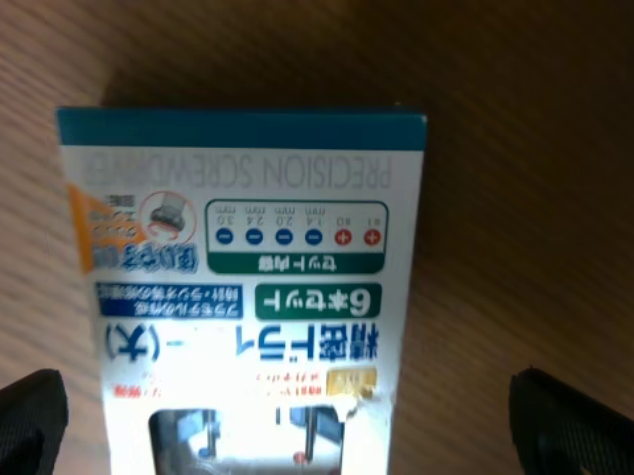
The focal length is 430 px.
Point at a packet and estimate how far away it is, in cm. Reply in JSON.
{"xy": [243, 209], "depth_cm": 9.1}
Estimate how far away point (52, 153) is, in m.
0.110
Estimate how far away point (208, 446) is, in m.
0.126
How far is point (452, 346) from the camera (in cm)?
12.8
